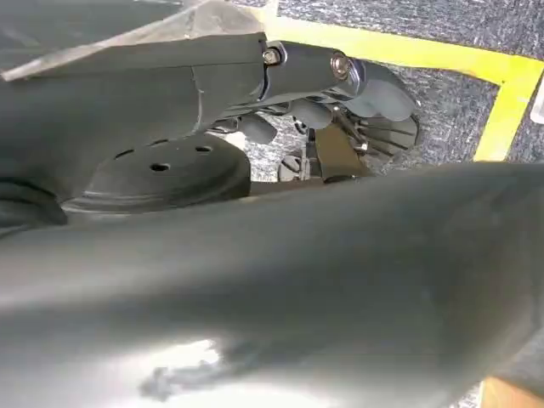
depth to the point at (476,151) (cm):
54
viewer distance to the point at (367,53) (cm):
57
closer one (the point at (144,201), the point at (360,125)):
point at (144,201)
